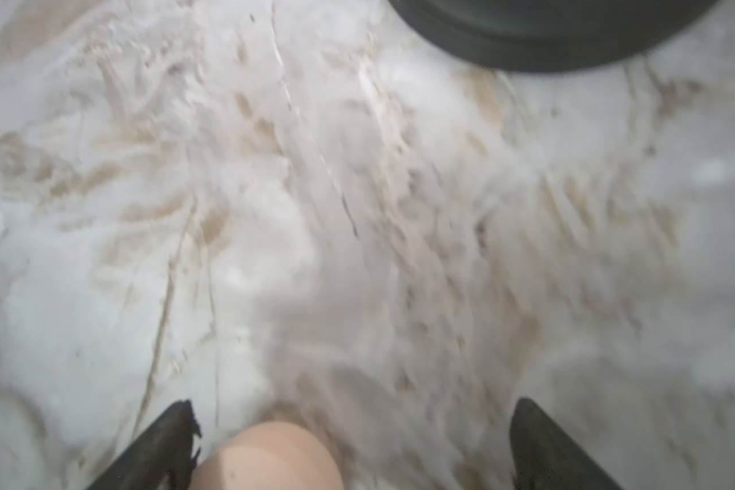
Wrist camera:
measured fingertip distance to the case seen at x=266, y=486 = 0.9 inches
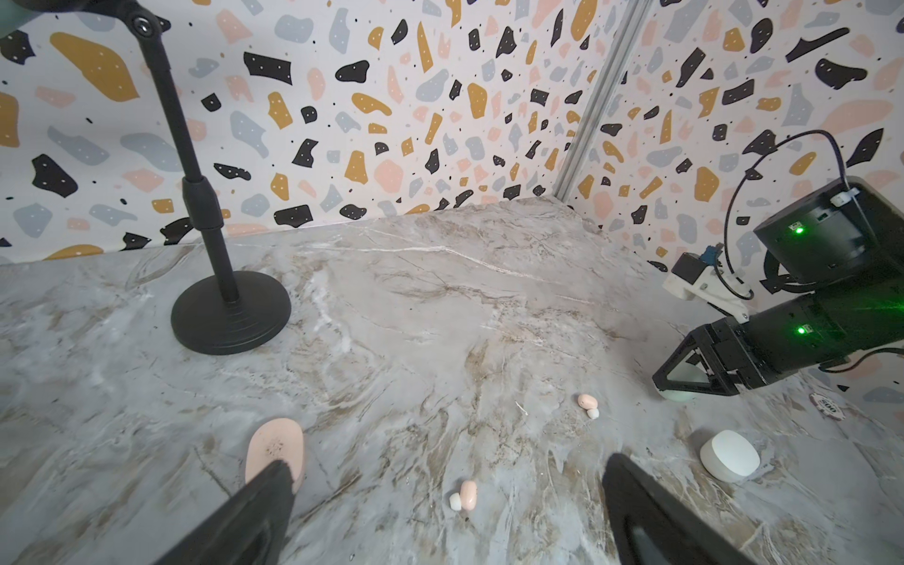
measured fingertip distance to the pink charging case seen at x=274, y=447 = 8.6 inches
